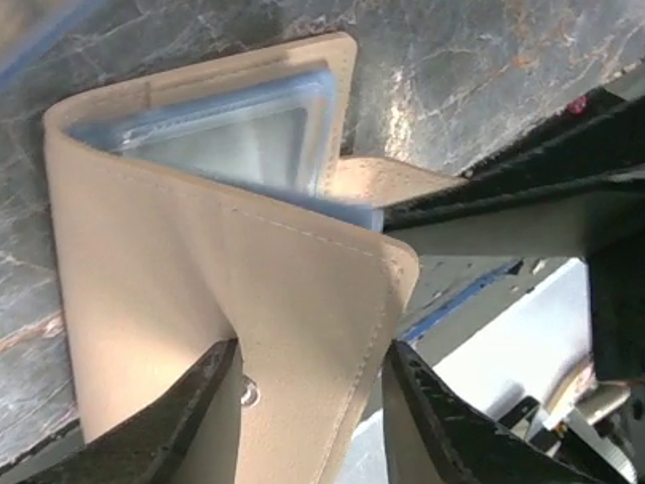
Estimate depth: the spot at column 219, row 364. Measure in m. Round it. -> About 0.12 m
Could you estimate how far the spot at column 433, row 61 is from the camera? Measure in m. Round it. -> About 0.21 m
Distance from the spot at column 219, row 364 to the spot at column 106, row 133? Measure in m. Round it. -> About 0.06 m
